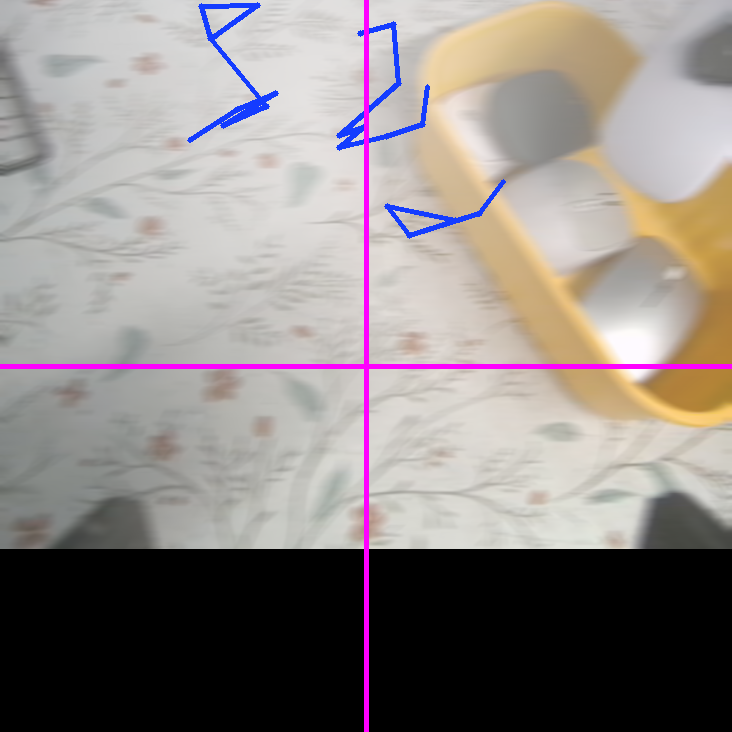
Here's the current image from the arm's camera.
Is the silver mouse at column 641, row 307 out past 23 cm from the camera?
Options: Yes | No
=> Yes
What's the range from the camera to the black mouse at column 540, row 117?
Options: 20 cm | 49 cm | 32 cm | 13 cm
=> 32 cm
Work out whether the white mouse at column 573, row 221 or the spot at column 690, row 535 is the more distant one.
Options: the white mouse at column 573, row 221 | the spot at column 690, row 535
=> the white mouse at column 573, row 221
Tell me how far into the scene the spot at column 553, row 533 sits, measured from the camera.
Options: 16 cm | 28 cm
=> 28 cm
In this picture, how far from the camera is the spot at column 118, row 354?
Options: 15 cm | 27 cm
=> 27 cm
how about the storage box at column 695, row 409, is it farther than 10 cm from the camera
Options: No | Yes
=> Yes
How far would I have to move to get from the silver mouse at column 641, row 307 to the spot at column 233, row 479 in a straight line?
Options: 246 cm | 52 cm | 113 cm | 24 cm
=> 24 cm
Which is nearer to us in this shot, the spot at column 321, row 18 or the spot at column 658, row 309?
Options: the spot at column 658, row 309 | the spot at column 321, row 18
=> the spot at column 658, row 309
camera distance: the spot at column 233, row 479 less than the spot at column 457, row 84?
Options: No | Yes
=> Yes
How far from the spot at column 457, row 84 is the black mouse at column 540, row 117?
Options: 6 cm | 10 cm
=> 6 cm
